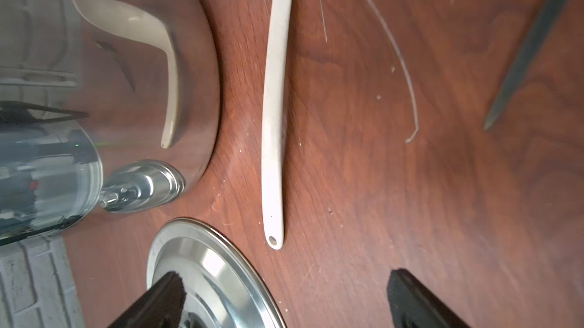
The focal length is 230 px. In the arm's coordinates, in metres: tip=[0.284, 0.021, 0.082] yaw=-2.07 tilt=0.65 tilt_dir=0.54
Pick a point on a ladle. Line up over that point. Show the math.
Ladle: at (276, 92)
Spot straight below the gripper: (351, 220)
Offset right in the picture ~ -0.056 m
Offset up in the picture ~ 0.080 m
Picture right, in the arm's axes = (cos(yaw), sin(yaw)) = (cos(-2.07), sin(-2.07)) = (-0.479, -0.878)
Picture up, in the arm's axes = (-sin(yaw), cos(yaw)) = (0.878, -0.479)
Move = offset right * picture right + offset up * picture up = -0.056 * (-0.479, -0.878) + 0.080 * (0.878, -0.479) = (0.097, 0.011) m
Target = tip + move = (0.284, 0.021) + (0.097, 0.011) = (0.381, 0.032) m
Length of the move = sqrt(0.097**2 + 0.011**2) = 0.098 m
Lined up before moving (within 0.02 m)? 0.098 >= 0.02, so no
